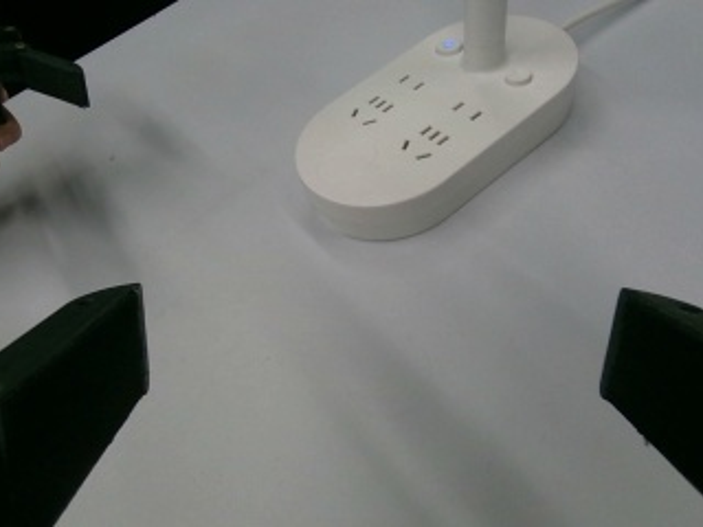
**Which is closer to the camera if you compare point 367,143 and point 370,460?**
point 370,460

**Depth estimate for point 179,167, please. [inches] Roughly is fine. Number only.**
13

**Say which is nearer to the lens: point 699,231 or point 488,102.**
point 699,231

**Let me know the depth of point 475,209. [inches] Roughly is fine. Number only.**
10

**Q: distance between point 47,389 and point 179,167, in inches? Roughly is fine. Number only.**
12

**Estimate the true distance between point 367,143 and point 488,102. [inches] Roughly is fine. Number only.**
3

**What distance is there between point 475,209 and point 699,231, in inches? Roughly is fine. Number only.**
4

